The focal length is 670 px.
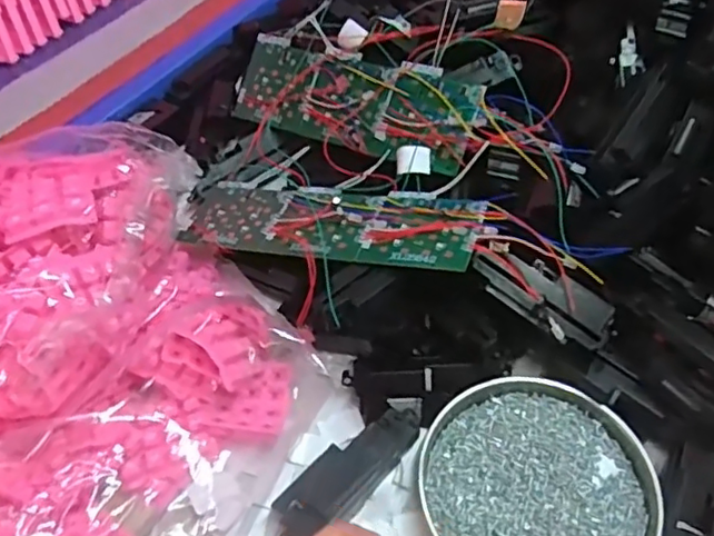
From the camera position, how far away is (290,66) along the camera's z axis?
565 mm

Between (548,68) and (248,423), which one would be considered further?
(548,68)

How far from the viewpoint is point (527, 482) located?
40.0 cm

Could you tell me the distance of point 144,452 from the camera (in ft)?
1.331

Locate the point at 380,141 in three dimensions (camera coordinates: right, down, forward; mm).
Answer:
(18, -96, 509)

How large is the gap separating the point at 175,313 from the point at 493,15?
0.321 m

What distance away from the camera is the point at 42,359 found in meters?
0.344

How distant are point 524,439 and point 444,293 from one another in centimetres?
10.5

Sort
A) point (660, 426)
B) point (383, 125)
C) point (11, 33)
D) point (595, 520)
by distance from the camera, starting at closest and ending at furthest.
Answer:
1. point (595, 520)
2. point (660, 426)
3. point (383, 125)
4. point (11, 33)

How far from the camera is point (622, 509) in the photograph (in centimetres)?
39.2

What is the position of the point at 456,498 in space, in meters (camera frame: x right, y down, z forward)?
(0.059, 0.137, 0.397)

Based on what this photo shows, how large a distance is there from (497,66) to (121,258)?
30.4 centimetres

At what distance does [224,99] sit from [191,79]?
0.166 ft

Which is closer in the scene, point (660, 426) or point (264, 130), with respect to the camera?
point (660, 426)

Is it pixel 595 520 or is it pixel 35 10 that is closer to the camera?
pixel 595 520

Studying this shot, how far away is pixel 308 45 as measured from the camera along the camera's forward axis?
560 millimetres

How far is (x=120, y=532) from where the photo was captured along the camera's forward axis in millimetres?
389

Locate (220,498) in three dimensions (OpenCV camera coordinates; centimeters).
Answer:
(-8.3, 14.0, 40.6)

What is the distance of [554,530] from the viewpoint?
1.255 ft

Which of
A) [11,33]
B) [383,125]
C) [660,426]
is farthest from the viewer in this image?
[11,33]

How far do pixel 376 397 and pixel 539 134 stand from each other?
0.210 metres

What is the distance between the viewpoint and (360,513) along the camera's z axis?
40.3 cm

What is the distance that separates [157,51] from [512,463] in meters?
0.488
